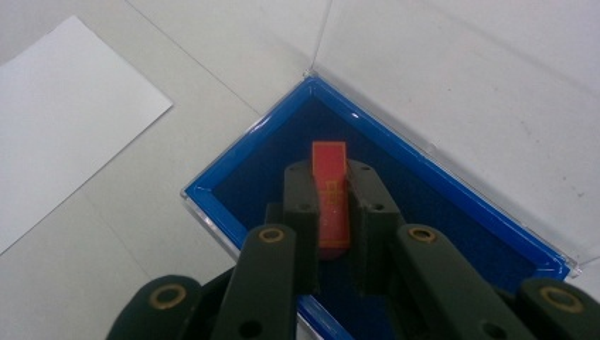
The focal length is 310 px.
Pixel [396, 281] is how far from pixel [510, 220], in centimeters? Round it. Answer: 8
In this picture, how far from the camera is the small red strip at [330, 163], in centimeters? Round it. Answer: 10
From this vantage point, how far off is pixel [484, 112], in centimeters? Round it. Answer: 16
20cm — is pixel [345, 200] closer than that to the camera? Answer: yes
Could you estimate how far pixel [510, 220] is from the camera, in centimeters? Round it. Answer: 12
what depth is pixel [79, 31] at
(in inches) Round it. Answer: 8
